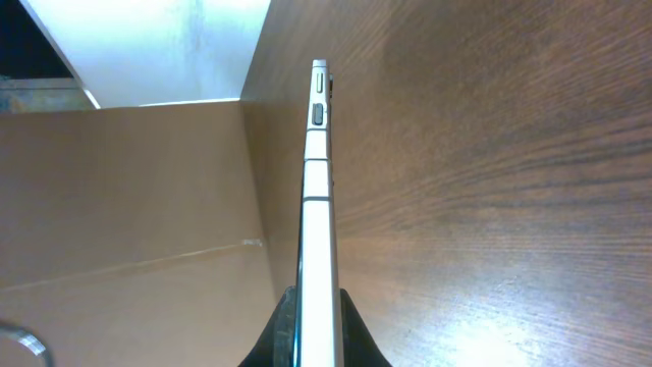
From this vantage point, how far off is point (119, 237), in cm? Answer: about 80.5 cm
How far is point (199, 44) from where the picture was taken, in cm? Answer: about 66.7 cm
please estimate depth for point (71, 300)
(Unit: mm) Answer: about 752 mm
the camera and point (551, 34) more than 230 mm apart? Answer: no
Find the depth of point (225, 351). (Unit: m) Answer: about 0.844 m
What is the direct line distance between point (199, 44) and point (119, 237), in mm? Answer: about 501 mm
